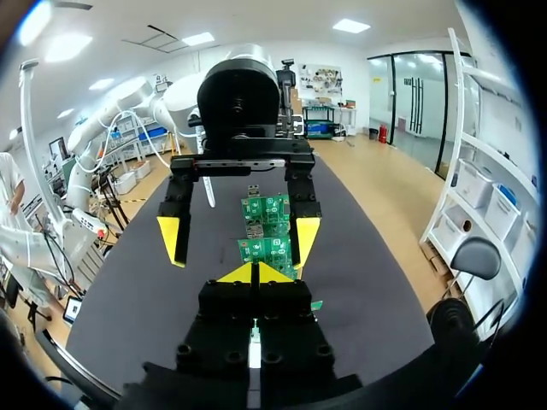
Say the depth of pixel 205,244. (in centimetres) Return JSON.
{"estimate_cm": 37.3}
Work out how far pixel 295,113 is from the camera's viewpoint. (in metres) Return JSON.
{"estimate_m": 3.134}
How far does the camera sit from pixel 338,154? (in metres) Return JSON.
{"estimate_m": 2.835}
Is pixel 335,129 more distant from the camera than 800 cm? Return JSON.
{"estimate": false}
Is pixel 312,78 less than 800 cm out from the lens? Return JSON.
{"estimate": true}
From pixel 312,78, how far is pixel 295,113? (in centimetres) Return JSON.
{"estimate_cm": 126.8}
